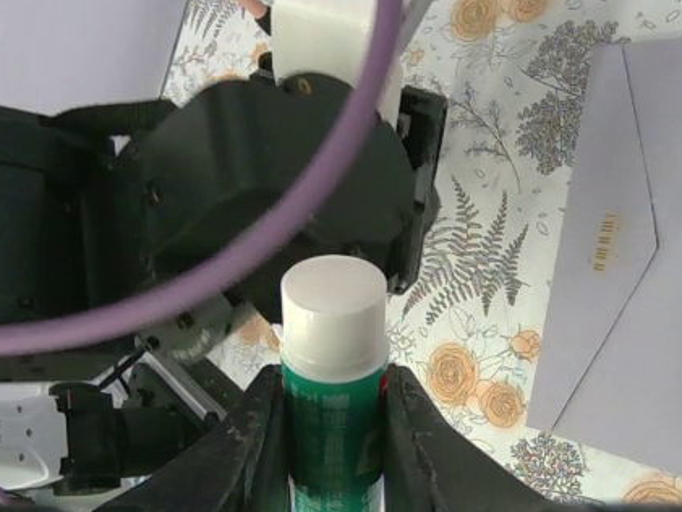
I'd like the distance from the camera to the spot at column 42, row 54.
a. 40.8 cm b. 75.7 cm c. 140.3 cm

b.

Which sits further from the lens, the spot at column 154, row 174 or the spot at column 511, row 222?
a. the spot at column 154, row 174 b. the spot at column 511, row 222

b.

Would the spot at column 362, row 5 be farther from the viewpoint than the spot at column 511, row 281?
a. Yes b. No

b.

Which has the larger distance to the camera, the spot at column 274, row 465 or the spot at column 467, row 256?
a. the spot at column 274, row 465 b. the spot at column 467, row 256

b.

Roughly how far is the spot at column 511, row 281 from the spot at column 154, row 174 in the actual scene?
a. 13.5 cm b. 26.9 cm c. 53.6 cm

b.

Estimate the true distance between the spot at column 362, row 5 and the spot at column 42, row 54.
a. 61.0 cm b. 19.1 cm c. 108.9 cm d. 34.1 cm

a.

